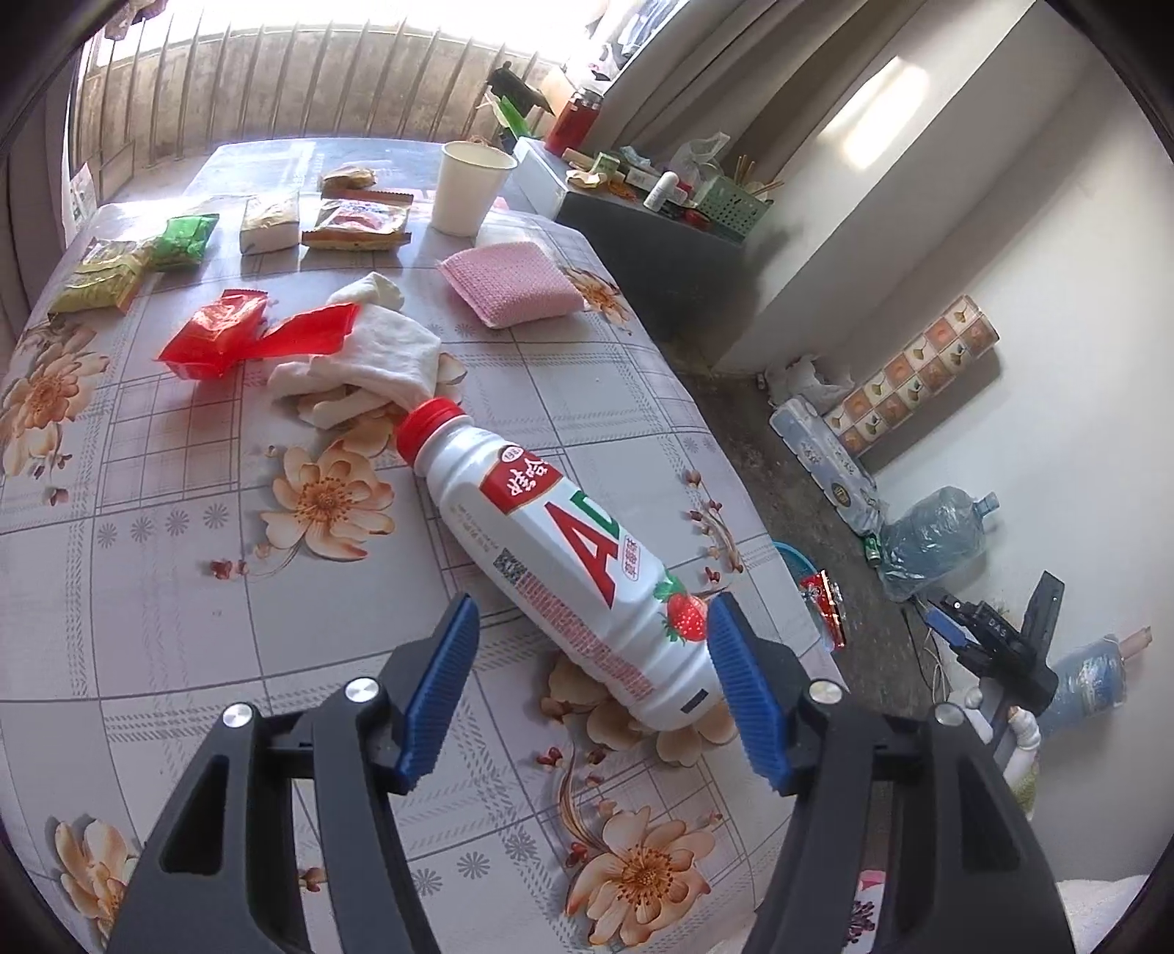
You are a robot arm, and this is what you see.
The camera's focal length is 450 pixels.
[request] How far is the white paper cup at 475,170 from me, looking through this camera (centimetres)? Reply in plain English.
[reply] Along the camera's viewing axis, the white paper cup at 475,170 is 31.0 centimetres out.
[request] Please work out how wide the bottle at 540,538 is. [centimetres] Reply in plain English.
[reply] For the bottle at 540,538, the width is 5.6 centimetres.
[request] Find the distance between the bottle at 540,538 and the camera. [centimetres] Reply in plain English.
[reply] The bottle at 540,538 sits 18.6 centimetres from the camera.
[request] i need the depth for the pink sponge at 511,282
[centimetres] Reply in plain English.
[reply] The pink sponge at 511,282 lies at roughly 31.3 centimetres from the camera.
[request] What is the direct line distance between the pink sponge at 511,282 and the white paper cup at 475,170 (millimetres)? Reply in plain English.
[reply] Straight-line distance, the pink sponge at 511,282 to the white paper cup at 475,170: 128 millimetres.
